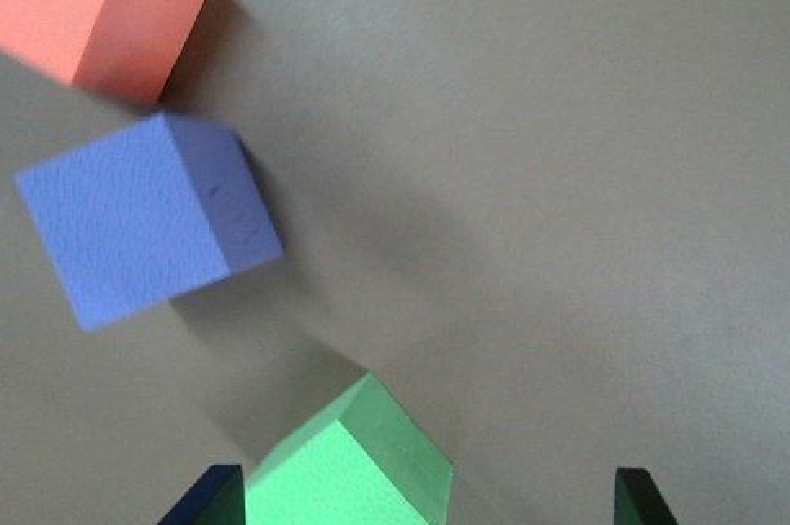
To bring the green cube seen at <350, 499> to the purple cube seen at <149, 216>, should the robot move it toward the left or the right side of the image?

left

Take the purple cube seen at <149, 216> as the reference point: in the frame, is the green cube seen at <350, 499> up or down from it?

down

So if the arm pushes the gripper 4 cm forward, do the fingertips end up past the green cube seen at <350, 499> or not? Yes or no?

No

